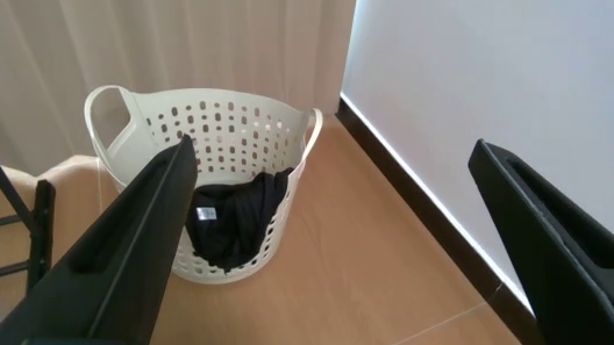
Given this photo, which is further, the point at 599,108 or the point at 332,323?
the point at 332,323

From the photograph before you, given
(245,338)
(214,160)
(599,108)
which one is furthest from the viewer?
(214,160)

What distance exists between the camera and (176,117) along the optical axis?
0.918m

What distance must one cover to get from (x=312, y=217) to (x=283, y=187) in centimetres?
42.2

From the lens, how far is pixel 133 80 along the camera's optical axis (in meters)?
1.028

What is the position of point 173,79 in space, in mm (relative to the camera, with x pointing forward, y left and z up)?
(1045, 372, 261)

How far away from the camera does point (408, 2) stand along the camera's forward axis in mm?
941

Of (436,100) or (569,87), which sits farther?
(436,100)

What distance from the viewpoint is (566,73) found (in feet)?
2.084

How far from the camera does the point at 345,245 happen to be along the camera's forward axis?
99.7cm

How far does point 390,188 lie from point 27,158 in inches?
40.96

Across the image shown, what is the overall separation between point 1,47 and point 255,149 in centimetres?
63.4

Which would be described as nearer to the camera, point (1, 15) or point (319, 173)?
point (1, 15)

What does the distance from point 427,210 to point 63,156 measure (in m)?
1.076

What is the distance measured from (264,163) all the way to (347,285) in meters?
0.379

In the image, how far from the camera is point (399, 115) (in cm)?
107.7

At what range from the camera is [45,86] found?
3.195 ft

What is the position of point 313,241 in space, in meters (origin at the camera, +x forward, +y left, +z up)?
(0.999, -0.018, -0.182)

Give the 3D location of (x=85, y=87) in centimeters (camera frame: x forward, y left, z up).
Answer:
(96.1, 57.4, 22.0)

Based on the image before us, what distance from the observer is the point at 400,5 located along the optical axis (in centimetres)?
97.0

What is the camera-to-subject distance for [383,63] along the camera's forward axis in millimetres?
1090

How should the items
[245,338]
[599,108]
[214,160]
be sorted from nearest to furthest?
1. [599,108]
2. [245,338]
3. [214,160]

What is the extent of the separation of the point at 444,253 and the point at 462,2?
61.8 centimetres
